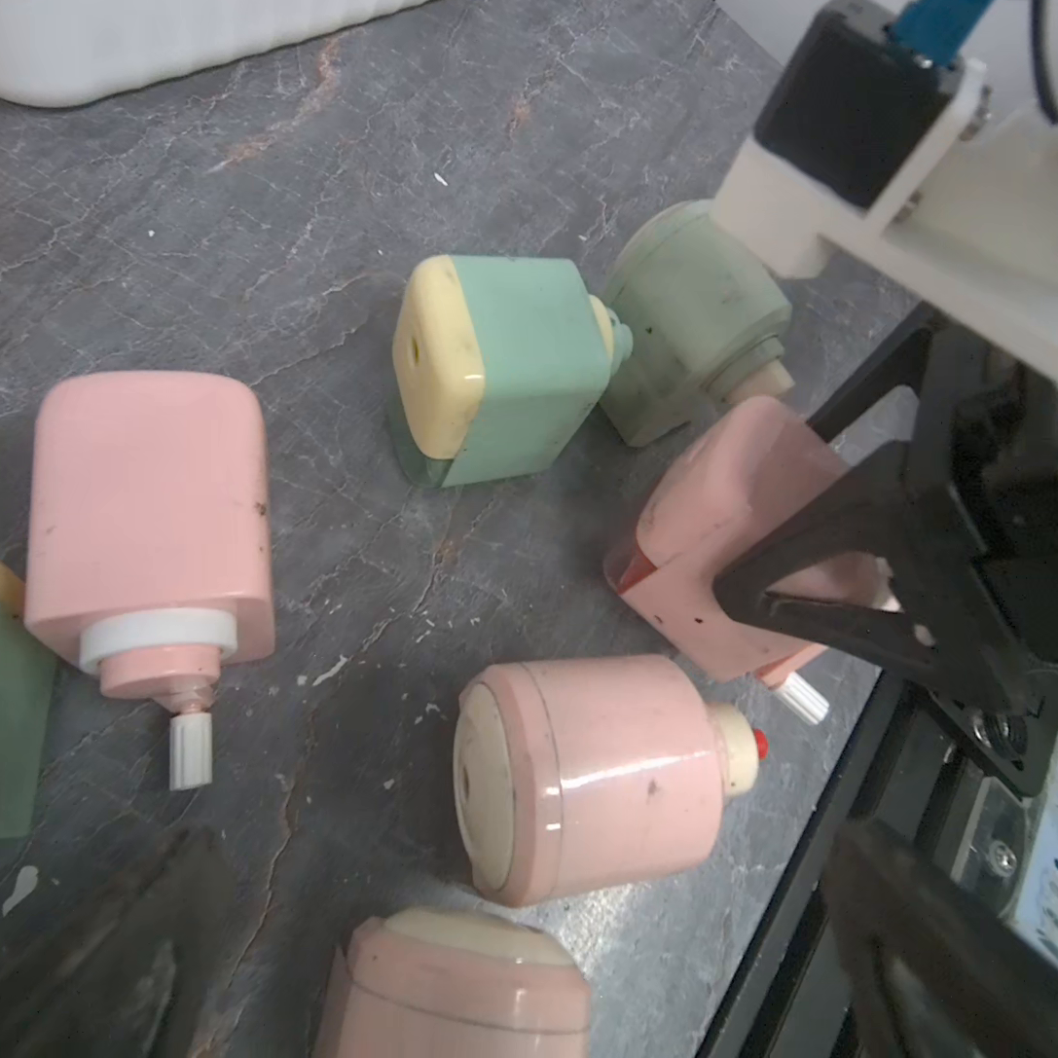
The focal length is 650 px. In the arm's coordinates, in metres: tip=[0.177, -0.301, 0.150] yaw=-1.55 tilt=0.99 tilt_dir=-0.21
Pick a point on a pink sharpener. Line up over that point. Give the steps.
Pink sharpener: pixel (149, 605)
Where the gripper would land: (380, 851)
Error right in the image ≈ -0.070 m
Error up in the image ≈ 0.048 m
Image right, in the arm's axes = (cos(yaw), sin(yaw)) = (cos(-1.55), sin(-1.55)) = (0.021, -1.000)
Image up, in the arm's axes = (-sin(yaw), cos(yaw)) = (1.000, 0.021)
Move = error right × image right + error up × image up = -0.070 × (0.021, -1.000) + 0.048 × (1.000, 0.021) = (0.047, 0.071) m
New position = tip + move = (0.177, -0.301) + (0.047, 0.071) = (0.224, -0.230) m
Distance to move = √(0.047² + 0.071²) = 0.085 m
Lined up before the move (within 0.02 m)? 0.085 ≥ 0.02, so no
